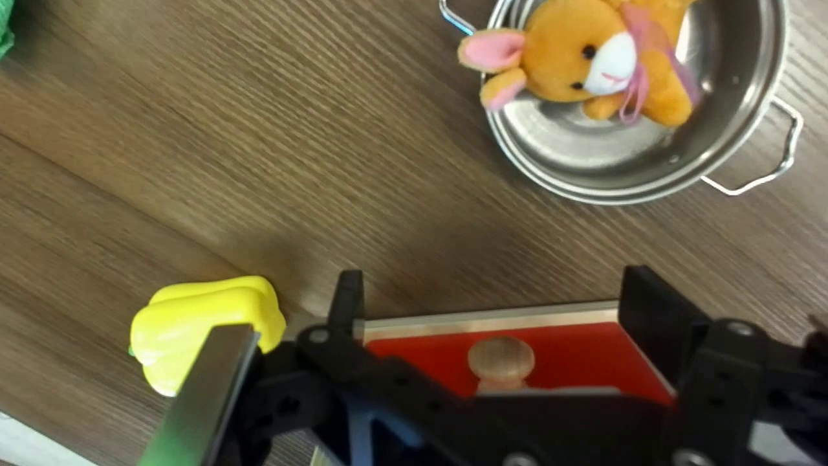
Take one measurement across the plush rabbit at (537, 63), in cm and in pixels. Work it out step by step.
Real size ≈ 7.5 cm
Edge pixels: (461, 63), (680, 63)
Size in the image = 680 - 461 = 219 px
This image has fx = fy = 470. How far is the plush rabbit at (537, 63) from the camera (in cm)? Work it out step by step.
Distance = focal length * real size / size in the image = 470 * 7.5 / 219 = 16.1 cm
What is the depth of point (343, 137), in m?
0.213
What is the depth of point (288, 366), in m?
0.111
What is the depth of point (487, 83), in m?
0.167
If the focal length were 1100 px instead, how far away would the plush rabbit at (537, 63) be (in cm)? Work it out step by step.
Distance = focal length * real size / size in the image = 1100 * 7.5 / 219 = 37.7 cm
